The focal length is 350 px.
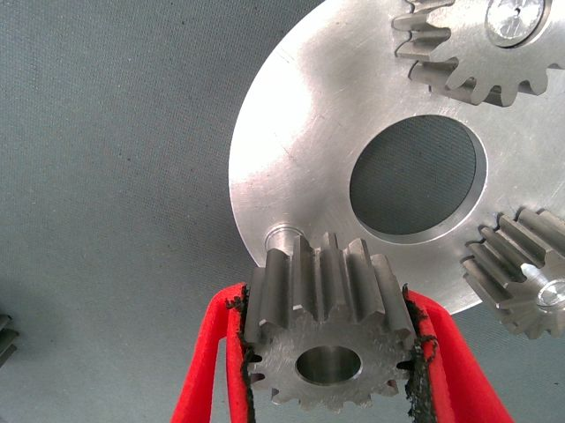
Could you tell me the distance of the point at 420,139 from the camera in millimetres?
126

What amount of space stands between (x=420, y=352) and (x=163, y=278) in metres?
0.112

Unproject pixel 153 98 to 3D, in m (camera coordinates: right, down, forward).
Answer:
(-0.046, -0.040, 0.116)

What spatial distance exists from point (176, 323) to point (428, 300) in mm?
120

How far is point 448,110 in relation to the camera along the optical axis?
11.2 centimetres

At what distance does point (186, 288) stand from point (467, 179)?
4.91 inches

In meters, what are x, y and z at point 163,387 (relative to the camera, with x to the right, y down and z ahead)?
(-0.067, 0.092, 0.182)

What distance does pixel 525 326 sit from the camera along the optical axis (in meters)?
0.120

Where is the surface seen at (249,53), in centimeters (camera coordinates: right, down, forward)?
(-1.3, -5.3, 11.1)

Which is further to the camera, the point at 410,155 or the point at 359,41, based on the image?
the point at 410,155

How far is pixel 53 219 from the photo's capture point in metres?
0.135

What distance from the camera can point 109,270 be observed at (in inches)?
5.77

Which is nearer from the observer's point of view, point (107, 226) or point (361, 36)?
point (361, 36)

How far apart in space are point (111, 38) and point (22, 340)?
14.7 centimetres

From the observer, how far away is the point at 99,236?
13.9cm

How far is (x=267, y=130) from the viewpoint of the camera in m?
0.113

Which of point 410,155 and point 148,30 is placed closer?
point 148,30

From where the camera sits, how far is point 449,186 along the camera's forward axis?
0.436 feet

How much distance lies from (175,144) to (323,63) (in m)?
0.058

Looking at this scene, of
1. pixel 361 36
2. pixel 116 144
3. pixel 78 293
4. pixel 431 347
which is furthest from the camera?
pixel 78 293

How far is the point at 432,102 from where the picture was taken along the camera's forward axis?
11.0 centimetres

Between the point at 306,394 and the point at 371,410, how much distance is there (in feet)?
0.468

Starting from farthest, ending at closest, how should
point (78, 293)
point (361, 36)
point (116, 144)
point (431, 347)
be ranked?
point (78, 293)
point (116, 144)
point (361, 36)
point (431, 347)
